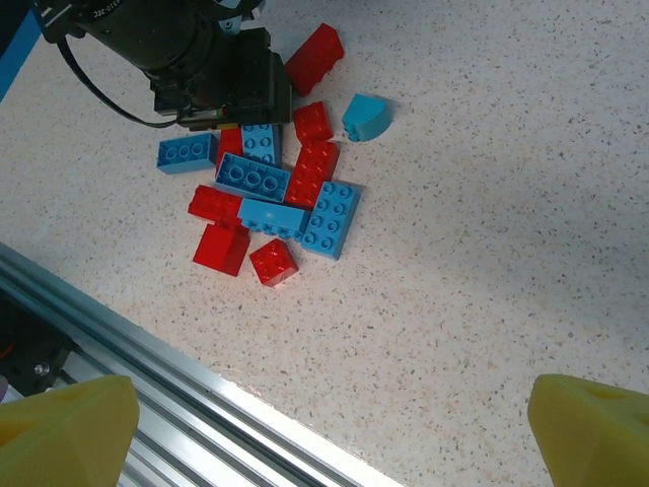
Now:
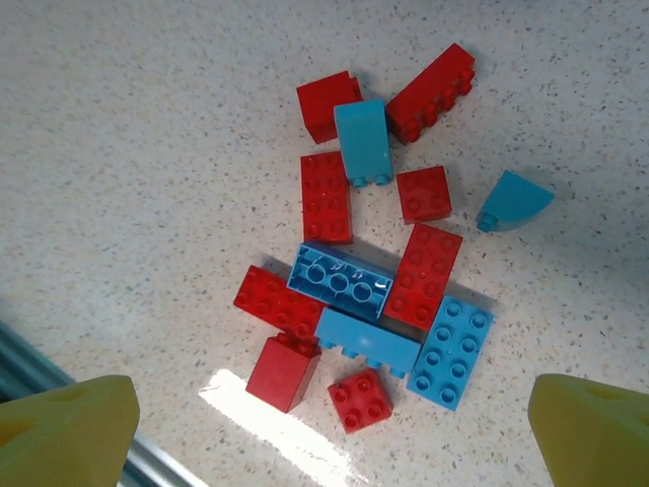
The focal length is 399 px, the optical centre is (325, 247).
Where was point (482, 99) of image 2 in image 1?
[352, 60]
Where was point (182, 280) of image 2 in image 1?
[156, 209]
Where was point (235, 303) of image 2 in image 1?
[189, 211]
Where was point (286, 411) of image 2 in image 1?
[219, 270]
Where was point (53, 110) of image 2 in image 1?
[70, 112]
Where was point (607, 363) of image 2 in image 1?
[439, 215]
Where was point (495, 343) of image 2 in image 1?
[365, 214]
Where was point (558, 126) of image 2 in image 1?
[401, 68]
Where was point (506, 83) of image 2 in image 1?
[368, 47]
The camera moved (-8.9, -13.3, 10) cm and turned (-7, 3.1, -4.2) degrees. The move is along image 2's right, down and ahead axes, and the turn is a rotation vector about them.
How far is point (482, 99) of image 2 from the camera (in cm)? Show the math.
Same point in image 1: (352, 60)
Lens distortion: small
With the camera's turn undone = (352, 60) rotated by (7, -3.1, 4.2) degrees = (348, -1)
Shift in x = 348 - 482 = -134 px
Pixels from centre = 348 - 325 = 23 px
Depth = (focal length × move right - pixels from centre × move ahead) / shift = (399 × (-8.9) - 23 × 10) / (-134) = (-3551.1 - 230) / (-134) = -3781.1 / (-134) = 28.2 cm
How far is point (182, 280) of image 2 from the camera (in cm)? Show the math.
Same point in image 1: (156, 209)
Lens distortion: small
With the camera's turn undone = (156, 209) rotated by (7, -3.1, 4.2) degrees = (131, 144)
Shift in y = 144 - 280 = -136 px
Pixels from centre = 144 - 247 = -103 px
Depth = (focal length × move down - pixels from centre × move ahead) / shift = (399 × (-13.3) - (-103) × 10) / (-136) = (-5306.7 - (-1030)) / (-136) = -4276.7 / (-136) = 31.4 cm
